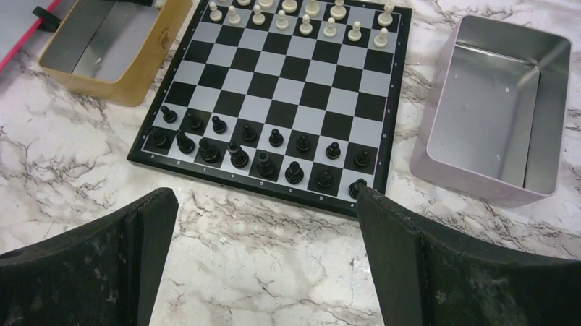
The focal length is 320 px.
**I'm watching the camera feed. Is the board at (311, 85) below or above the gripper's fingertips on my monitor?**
above

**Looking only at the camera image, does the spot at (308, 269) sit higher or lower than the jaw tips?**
lower

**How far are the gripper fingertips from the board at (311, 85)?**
0.246 meters

